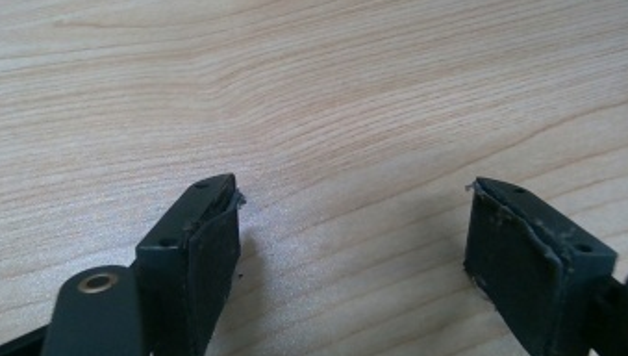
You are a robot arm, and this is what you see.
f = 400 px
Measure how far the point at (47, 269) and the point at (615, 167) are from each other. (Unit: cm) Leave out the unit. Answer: 16.7
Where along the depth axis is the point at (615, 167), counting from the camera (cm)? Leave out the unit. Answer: 12.3
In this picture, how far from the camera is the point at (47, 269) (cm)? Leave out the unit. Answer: 10.5
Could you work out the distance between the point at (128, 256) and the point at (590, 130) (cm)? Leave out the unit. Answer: 14.7
